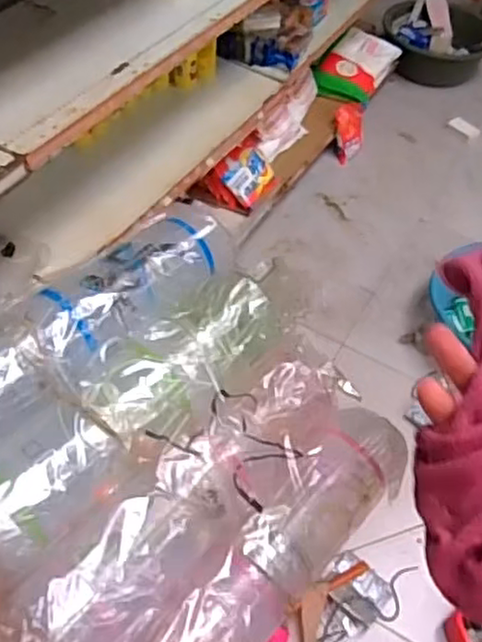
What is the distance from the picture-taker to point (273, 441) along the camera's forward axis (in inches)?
15.83

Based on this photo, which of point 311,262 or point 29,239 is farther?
point 311,262

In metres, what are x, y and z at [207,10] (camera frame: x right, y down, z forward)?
(-0.067, -0.635, 1.352)

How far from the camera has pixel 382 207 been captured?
2.036 m

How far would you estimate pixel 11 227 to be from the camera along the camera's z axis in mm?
1258

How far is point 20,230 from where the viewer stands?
1267 millimetres

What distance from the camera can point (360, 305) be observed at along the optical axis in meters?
1.722

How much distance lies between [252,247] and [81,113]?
2.719 feet

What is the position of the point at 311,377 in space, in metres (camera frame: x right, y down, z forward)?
(0.046, 0.037, 0.433)

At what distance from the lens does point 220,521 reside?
373mm

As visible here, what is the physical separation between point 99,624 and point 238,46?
1635mm

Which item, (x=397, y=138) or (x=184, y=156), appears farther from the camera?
(x=397, y=138)

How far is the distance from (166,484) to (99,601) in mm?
65

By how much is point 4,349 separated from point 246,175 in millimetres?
1492

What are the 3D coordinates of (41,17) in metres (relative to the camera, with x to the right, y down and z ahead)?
(-0.395, -0.603, 1.331)

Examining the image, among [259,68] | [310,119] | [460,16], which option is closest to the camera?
[259,68]

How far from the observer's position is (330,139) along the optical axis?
2.082 metres

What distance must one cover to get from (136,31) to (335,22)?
90.5cm

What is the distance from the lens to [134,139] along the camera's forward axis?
1.549m

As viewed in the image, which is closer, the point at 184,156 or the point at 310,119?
the point at 184,156

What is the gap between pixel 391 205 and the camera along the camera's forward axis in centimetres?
203.8

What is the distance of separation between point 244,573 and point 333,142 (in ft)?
6.163

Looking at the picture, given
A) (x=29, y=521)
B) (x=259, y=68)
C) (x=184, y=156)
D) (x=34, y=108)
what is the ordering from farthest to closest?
(x=259, y=68) → (x=184, y=156) → (x=34, y=108) → (x=29, y=521)
